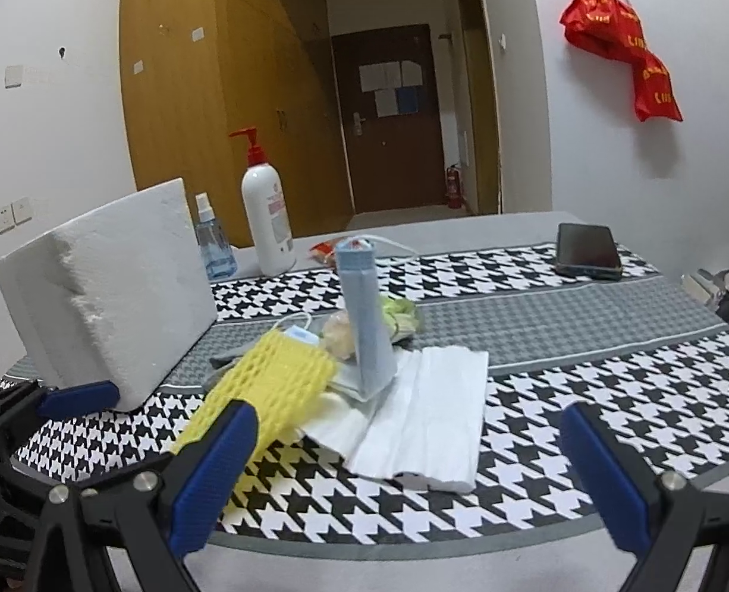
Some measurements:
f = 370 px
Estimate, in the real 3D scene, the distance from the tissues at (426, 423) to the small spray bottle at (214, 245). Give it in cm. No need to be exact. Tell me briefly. My estimate is 43 centimeters.
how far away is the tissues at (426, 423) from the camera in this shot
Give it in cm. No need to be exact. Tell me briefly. About 20 centimeters from the camera.
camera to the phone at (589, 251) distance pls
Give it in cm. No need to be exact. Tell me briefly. Close to 36 centimeters.
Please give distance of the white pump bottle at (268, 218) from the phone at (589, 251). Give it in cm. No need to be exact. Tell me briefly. roughly 40 centimeters
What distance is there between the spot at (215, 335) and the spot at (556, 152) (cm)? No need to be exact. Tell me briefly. Roughly 130 centimeters in a straight line.
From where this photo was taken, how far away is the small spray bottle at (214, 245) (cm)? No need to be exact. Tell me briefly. Maybe 51 centimeters.
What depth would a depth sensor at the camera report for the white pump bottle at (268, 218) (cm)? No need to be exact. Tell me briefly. I'd estimate 45 centimeters.
